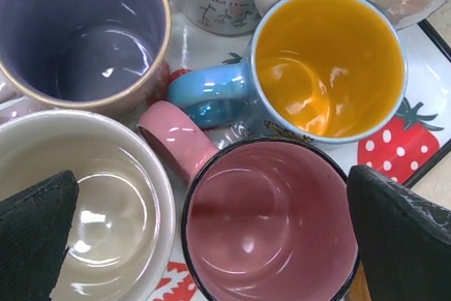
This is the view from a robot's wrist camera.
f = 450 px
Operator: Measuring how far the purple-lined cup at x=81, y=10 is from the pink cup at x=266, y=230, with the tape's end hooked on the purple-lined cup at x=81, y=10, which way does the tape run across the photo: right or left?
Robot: right
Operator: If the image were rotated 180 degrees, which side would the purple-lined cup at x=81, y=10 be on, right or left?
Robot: right
